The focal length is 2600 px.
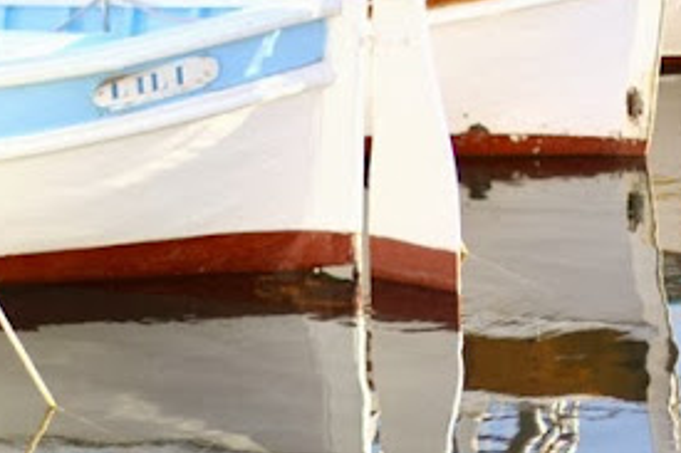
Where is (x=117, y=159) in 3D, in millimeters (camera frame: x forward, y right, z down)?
(12034, -1026, -307)

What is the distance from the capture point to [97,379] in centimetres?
1118

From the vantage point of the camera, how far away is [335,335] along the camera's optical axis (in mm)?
11871

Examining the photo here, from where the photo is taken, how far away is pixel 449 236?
12267 millimetres

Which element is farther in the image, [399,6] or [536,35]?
[536,35]

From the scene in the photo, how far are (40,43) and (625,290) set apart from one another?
310 cm

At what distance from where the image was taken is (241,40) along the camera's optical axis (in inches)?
467

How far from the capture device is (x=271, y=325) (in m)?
12.0

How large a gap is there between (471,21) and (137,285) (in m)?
3.64

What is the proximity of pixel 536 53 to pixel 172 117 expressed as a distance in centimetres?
411

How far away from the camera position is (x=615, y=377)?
442 inches

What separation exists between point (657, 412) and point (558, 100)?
5.27 meters

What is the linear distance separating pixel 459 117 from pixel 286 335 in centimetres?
413

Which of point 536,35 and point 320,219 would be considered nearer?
point 320,219

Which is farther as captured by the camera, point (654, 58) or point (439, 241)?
point (654, 58)

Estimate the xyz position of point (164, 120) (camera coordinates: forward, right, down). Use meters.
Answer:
(11.88, -0.80, -0.48)

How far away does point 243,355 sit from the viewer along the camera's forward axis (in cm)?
1158

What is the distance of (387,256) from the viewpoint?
40.9ft

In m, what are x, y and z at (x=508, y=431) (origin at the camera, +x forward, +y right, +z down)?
(10.38, 0.67, 0.82)

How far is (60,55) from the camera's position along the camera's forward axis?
38.7ft

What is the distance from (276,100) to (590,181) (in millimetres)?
3846
